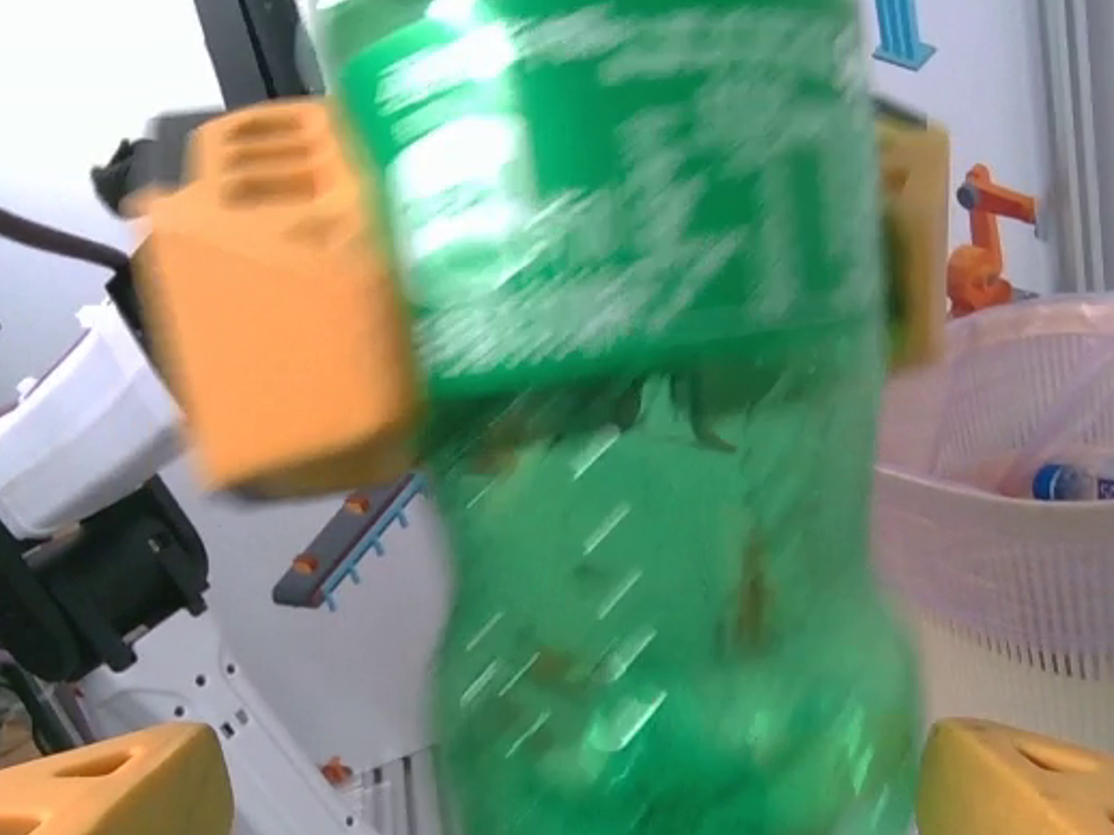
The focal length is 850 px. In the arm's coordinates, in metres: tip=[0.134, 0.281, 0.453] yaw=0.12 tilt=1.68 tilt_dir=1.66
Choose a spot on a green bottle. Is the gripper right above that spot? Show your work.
Green bottle: at (616, 132)
Where the gripper would land: (573, 763)
Offset right in the picture ≈ 0.021 m
Offset up in the picture ≈ -0.006 m (measured in the arm's xy plane; from this camera angle, the point appears above the landing spot)
Picture right, in the arm's axes = (cos(yaw), sin(yaw)) = (cos(0.12), sin(0.12)) = (0.993, 0.120)
Picture up, in the arm's axes = (-sin(yaw), cos(yaw)) = (-0.120, 0.993)
Move = offset right · picture right + offset up · picture up = 0.021 · (0.993, 0.120) + (-0.006) · (-0.120, 0.993) = (0.022, -0.003) m
Target = tip + move = (0.134, 0.281) + (0.022, -0.003) = (0.156, 0.278) m
Distance to move = √(0.022² + (-0.003)²) = 0.022 m
Lined up (within 0.02 m)? 0.022 ≥ 0.02, so no
